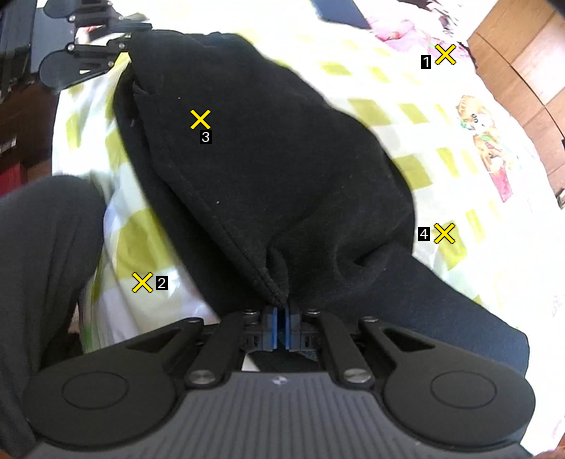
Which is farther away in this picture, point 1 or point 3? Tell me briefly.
Between point 1 and point 3, the more distant from the lens is point 1.
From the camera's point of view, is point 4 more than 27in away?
nope
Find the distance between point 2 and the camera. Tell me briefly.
From where the picture was taken, point 2 is about 7.2in away.
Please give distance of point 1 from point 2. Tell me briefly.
Point 2 lies at a distance from point 1 of about 45.2in.
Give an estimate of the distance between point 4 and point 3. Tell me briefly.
A straight line from point 4 to point 3 would be 11.6in long.
